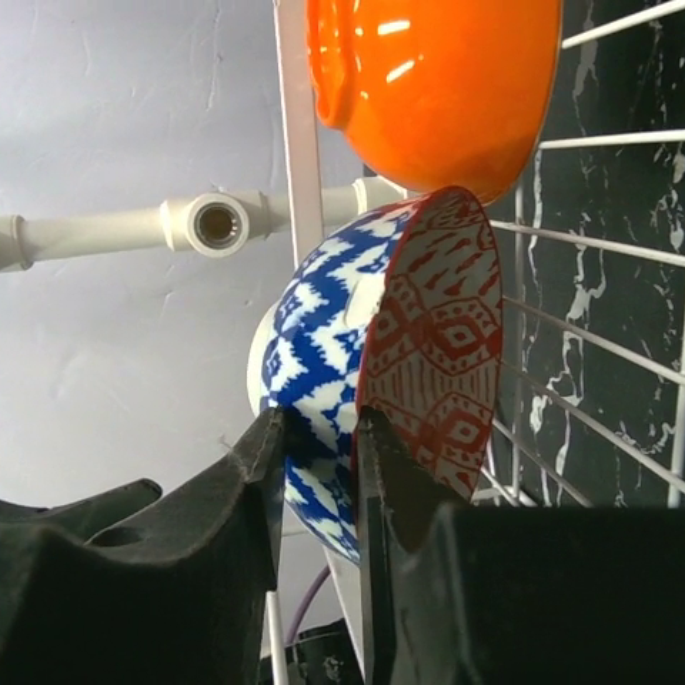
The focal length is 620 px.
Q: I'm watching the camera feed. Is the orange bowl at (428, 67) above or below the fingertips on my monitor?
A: In the picture, the orange bowl at (428, 67) is above the fingertips.
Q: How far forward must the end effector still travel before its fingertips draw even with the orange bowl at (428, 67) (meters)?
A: The gripper's remaining advance to be level with the orange bowl at (428, 67) is 0.089 meters.
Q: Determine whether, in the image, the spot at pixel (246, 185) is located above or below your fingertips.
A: In the image, the spot at pixel (246, 185) is above the fingertips.
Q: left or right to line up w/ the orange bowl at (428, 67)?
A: Relative to my fingers, the orange bowl at (428, 67) is on my right.
